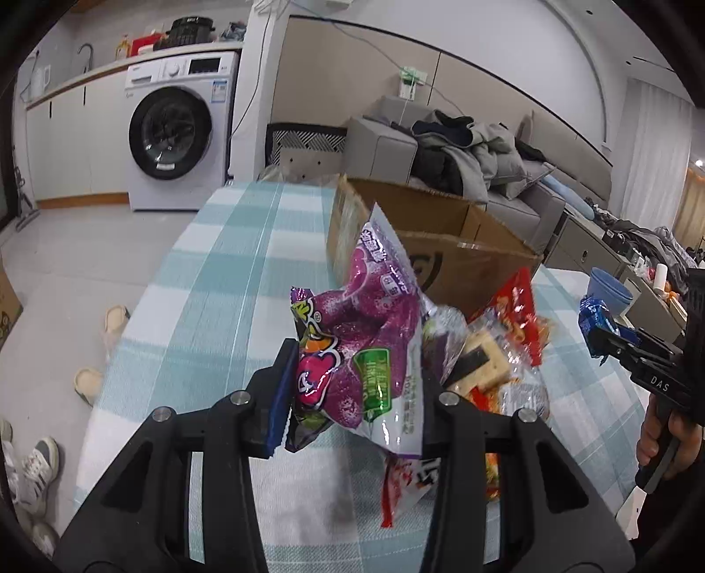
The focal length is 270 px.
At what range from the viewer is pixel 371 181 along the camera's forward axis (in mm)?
391

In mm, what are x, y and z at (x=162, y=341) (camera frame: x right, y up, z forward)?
(-195, -70, 237)

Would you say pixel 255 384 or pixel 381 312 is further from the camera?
pixel 381 312

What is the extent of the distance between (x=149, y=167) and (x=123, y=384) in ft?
5.470

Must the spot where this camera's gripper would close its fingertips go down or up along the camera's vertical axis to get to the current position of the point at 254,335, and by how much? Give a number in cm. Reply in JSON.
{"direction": "down", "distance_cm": 3.0}

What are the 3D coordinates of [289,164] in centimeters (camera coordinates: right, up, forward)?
(-46.0, 93.3, 209.7)

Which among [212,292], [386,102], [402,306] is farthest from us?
[386,102]

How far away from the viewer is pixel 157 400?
7.23 inches

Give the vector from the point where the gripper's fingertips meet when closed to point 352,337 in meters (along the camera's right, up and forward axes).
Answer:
(0.003, 0.010, -0.022)

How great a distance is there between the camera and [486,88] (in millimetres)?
1879

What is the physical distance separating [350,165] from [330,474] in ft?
6.081

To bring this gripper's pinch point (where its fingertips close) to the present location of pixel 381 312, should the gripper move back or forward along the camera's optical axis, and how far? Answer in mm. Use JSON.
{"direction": "back", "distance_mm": 21}

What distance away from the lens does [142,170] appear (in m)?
1.254

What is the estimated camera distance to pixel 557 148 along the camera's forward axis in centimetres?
216.1

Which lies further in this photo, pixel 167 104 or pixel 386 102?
pixel 386 102

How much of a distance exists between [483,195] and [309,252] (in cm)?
134.4

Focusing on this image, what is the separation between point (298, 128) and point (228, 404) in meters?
2.265

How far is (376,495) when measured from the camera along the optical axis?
0.534 ft

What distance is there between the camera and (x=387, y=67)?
172.2cm

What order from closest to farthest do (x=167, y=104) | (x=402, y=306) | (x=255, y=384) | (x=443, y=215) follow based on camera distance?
(x=255, y=384)
(x=402, y=306)
(x=443, y=215)
(x=167, y=104)

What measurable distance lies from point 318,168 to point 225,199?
69.38 inches

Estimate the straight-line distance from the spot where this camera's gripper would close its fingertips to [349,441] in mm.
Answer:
131

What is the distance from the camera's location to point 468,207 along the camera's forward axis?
44.1cm

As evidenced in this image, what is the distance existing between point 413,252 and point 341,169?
6.690 ft

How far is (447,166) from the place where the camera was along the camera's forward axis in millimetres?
1367

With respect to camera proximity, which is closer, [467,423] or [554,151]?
[467,423]

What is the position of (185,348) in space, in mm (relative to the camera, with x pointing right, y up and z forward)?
(-166, -75, 241)
